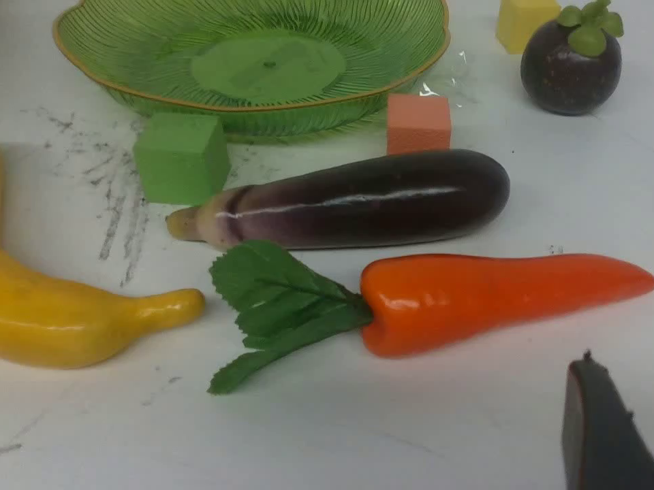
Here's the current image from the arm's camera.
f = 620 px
Question: If you pull the banana at (45, 322) toward the centre of the photo, on which side of it are you, left or right?
Answer: Right

Question: If I drag the eggplant at (409, 198) straight toward the banana at (45, 322), which way does it move in the image, left or right?
Answer: Left

